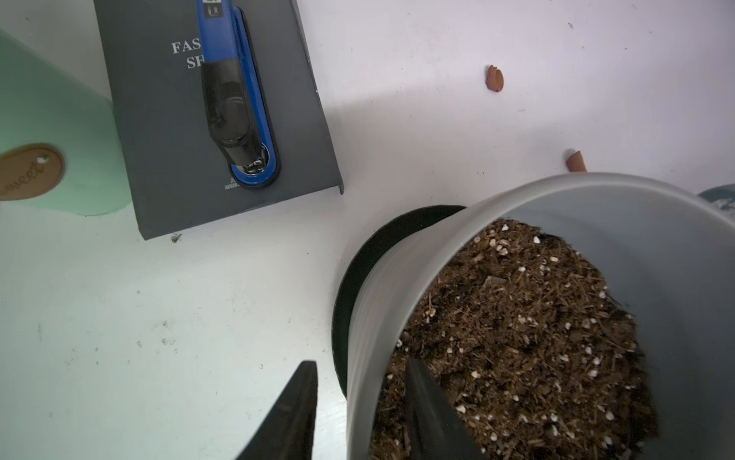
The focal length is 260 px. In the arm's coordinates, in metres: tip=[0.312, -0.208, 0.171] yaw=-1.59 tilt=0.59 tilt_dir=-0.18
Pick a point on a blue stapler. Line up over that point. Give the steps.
Blue stapler: pixel (238, 100)
Going straight down, the gripper lands at: (345, 301)
Gap right in the picture ≈ -0.076 m
Gap up in the picture ≈ 0.137 m
Picture right, in the arm's axes = (cos(yaw), sin(yaw)) = (cos(-1.59), sin(-1.59)) = (-0.019, -1.000)
Picture up, in the arm's axes = (-sin(yaw), cos(yaw)) = (1.000, -0.019)
Move = gap right × picture right + gap up × picture up = -0.076 × (-0.019, -1.000) + 0.137 × (1.000, -0.019) = (0.138, 0.073) m
Goal = tip + move = (0.312, -0.208) + (0.138, 0.073) = (0.450, -0.135) m
Distance to move = √(0.138² + 0.073²) = 0.156 m
Lined up before moving (within 0.02 m)? 0.156 ≥ 0.02, so no
